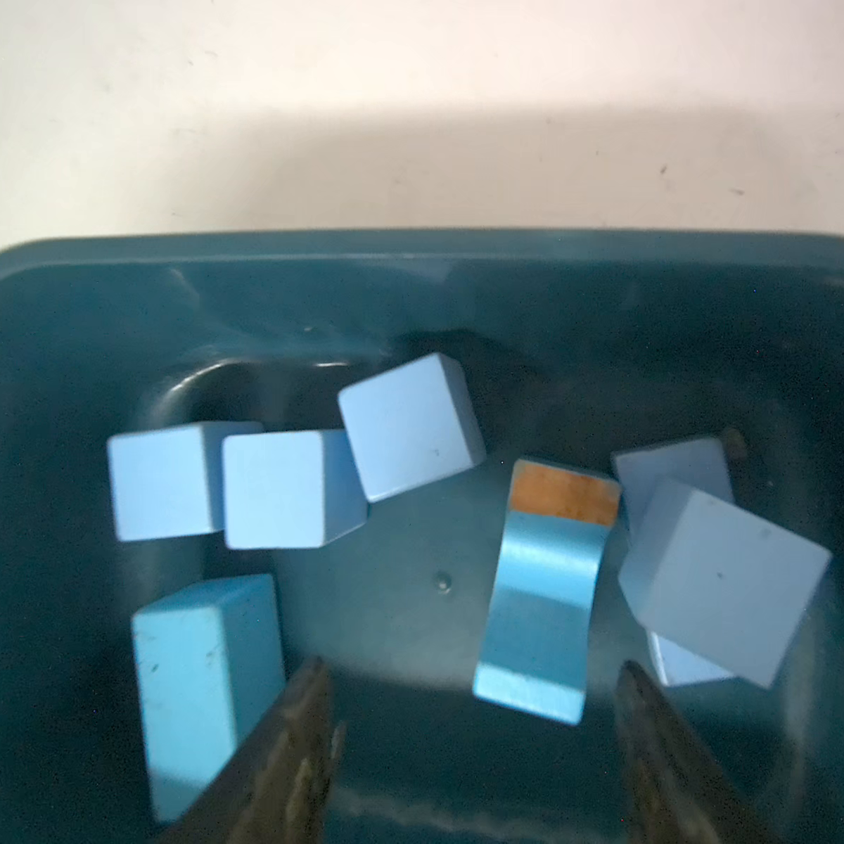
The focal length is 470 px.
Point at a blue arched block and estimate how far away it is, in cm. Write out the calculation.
Location: (546, 584)
Edges: (495, 581), (593, 600)
Span in pixels = sqrt((593 - 495)**2 + (600 - 581)**2) = 100 px
Actual span ~ 2.7 cm
Distance = focal length * actual span / span in pixels = 470 * 2.7 / 100 = 12.7 cm
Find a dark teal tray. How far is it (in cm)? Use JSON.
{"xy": [458, 248], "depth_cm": 8.8}
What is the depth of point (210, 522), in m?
0.134
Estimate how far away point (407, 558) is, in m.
0.155
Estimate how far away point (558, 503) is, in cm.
12.9
